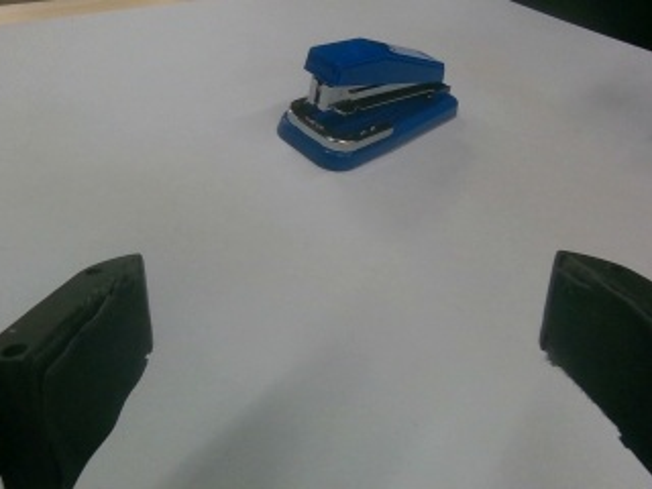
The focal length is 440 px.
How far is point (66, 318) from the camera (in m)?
0.07
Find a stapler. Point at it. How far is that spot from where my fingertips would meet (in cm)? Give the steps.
Where the fingertips would meet: at (339, 274), depth ≈ 11.4 cm
Stapler: at (377, 100), depth ≈ 26.7 cm
Ahead = object depth − fingertip depth = 26.7 − 11.4 = 15.3 cm
Right of the fingertips ≈ 3.6 cm
Down from the fingertips ≈ -9.4 cm
Straight-line distance = √(ahead² + right² + down²) = √(15.3² + 3.6² + (-9.4)²) = 18.3 cm
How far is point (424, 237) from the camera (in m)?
0.22
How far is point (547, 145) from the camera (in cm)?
31.0
